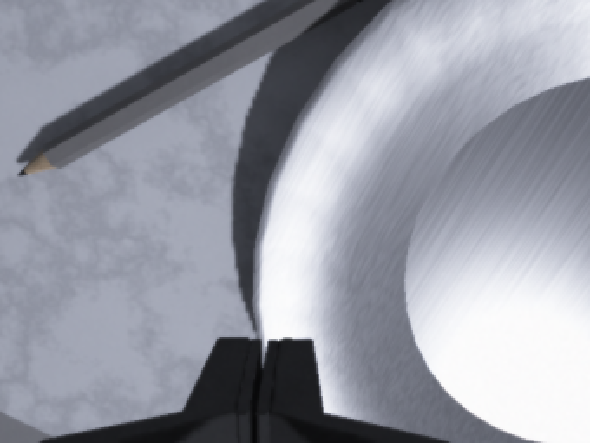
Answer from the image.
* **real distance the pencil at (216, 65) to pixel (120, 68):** 1.3 in
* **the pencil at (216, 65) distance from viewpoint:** 8.5 in
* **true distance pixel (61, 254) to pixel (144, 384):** 2.3 in
